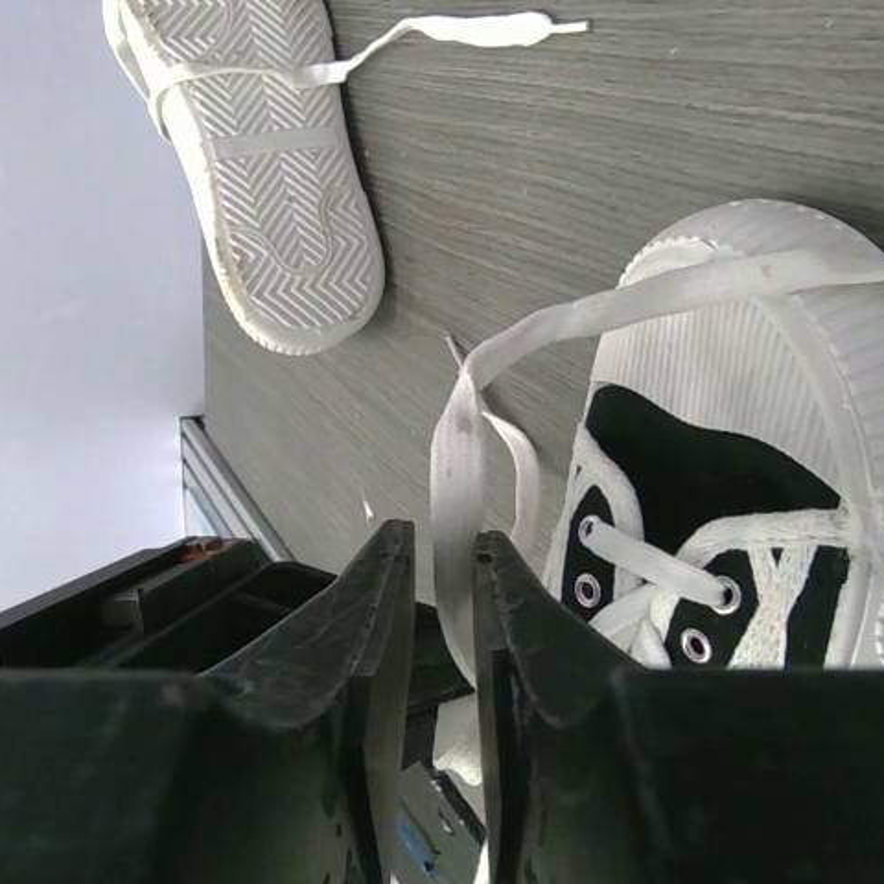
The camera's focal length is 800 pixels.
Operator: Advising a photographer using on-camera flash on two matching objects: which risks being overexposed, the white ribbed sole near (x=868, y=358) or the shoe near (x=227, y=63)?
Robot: the white ribbed sole
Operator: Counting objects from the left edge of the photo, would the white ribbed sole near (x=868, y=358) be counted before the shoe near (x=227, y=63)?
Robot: no
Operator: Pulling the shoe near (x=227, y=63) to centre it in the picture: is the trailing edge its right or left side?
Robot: left
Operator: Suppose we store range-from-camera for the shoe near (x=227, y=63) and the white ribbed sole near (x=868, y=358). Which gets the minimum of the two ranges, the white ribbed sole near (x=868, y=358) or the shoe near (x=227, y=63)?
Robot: the white ribbed sole
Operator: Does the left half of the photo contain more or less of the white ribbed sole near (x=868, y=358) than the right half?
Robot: less
